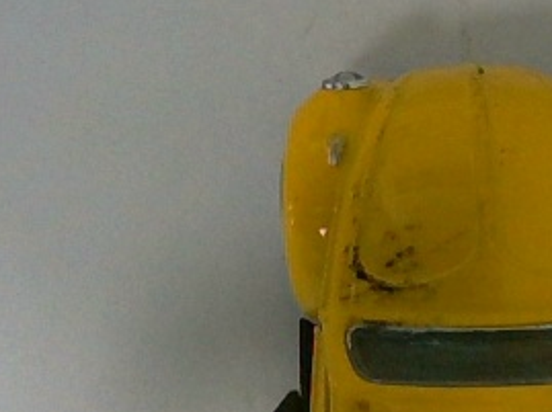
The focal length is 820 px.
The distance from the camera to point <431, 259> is 0.084 meters.
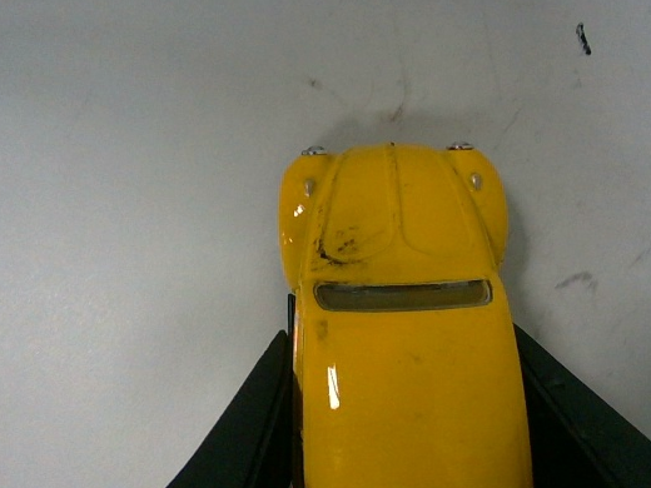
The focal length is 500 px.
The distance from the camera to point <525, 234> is 0.117 meters.
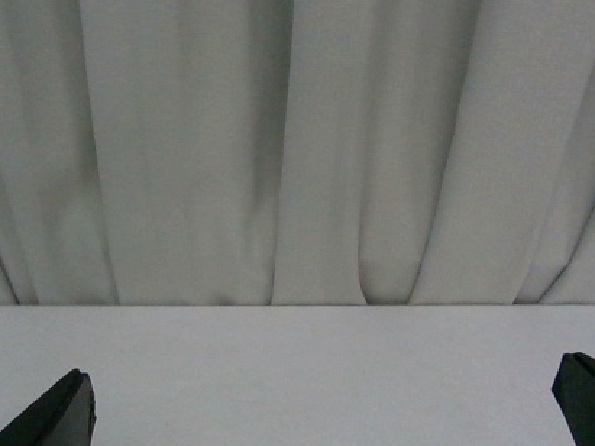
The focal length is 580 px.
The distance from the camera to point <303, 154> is 0.417 meters.
